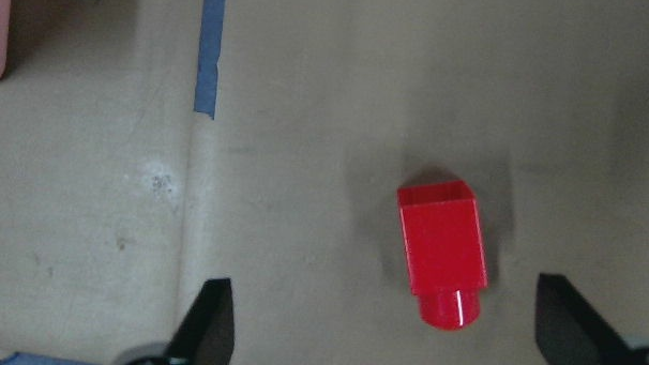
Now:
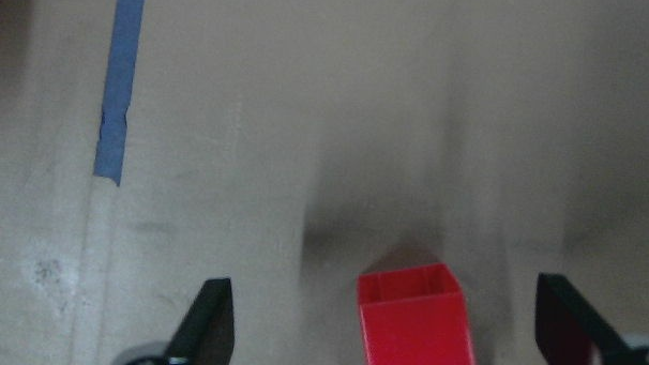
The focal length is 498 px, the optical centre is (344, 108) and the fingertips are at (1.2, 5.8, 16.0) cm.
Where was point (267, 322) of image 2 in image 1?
[327, 222]
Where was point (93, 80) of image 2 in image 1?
[190, 38]
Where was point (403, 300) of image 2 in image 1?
[432, 204]
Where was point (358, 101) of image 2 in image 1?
[398, 53]
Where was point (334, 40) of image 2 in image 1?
[380, 4]
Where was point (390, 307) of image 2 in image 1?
[422, 209]
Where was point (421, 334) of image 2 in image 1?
[445, 229]
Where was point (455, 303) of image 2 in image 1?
[470, 207]
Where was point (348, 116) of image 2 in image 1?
[390, 65]
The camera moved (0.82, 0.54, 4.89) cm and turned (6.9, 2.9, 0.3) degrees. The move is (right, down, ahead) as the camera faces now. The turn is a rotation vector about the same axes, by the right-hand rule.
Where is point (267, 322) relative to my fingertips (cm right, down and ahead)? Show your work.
Same point in image 1: (327, 222)
Lens distortion: small
Corrected for the turn = (327, 222) rotated by (-6.9, -2.9, -0.3) degrees = (301, 288)
Parallax in x = 301 - 267 = 34 px
Pixels from centre = 301 - 344 = -43 px
Depth = (focal length × move right - pixels from centre × move ahead) / parallax = (498 × 0.82 - (-43) × 4.89) / 34 = (408.36 - (-210.27)) / 34 = 618.63 / 34 = 18.2 cm
Right of the camera = (x - centre x) × depth / focal length = (267 - 344) × 18.2 / 498 = -2.8 cm
Down from the camera = (y - centre y) × depth / focal length = (322 - 108) × 18.2 / 498 = 7.8 cm
From the fingertips = (right, down, depth) - fingertips = (-2.8, 7.8, 18.2) - (1.2, 5.8, 16.0) = (-4.0, 2.0, 2.2) cm
Between the fingers? no
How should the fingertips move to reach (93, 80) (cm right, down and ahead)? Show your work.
Same point in image 1: (190, 38)
Lens distortion: small
Corrected for the turn = (190, 38) rotated by (-6.9, -2.9, -0.3) degrees = (163, 99)
Parallax in x = 163 - 93 = 70 px
Pixels from centre = 163 - 344 = -181 px
Depth = (focal length × move right - pixels from centre × move ahead) / parallax = (498 × 0.82 - (-181) × 4.89) / 70 = (408.36 - (-885.09)) / 70 = 1293.45 / 70 = 18.5 cm
Right of the camera = (x - centre x) × depth / focal length = (93 - 344) × 18.5 / 498 = -9.3 cm
Down from the camera = (y - centre y) × depth / focal length = (80 - 108) × 18.5 / 498 = -1.0 cm
From the fingertips = (right, down, depth) - fingertips = (-9.3, -1.0, 18.5) - (1.2, 5.8, 16.0) = (-10.5, -6.8, 2.5) cm
Between the fingers? no
